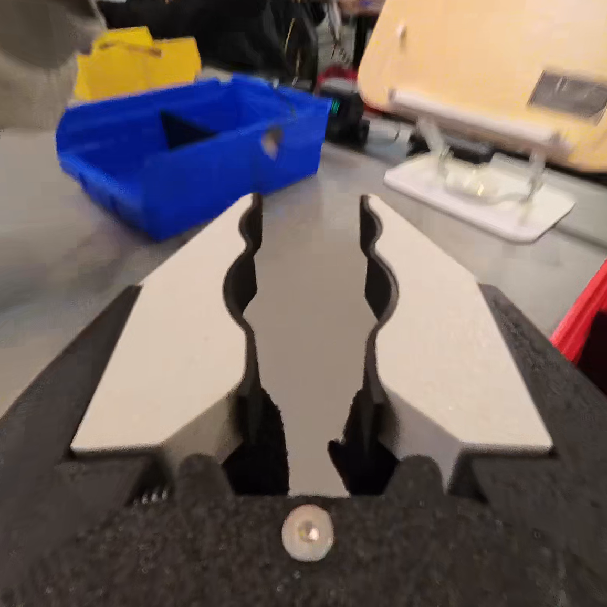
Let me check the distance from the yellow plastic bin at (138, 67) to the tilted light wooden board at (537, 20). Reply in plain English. As the crow flies, the yellow plastic bin at (138, 67) to the tilted light wooden board at (537, 20) is 81.2 centimeters.
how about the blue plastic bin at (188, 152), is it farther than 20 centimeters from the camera Yes
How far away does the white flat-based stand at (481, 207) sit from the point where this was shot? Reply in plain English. The white flat-based stand at (481, 207) sits 53.6 centimeters from the camera.
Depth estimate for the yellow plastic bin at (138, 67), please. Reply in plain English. From the viewpoint of this photo, the yellow plastic bin at (138, 67) is 87.9 centimeters away.
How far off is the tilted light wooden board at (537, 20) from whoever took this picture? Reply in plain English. Seen from the camera, the tilted light wooden board at (537, 20) lies at a depth of 39.5 centimeters.
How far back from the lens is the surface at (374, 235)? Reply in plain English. The distance between the lens and the surface at (374, 235) is 11.3 centimeters.
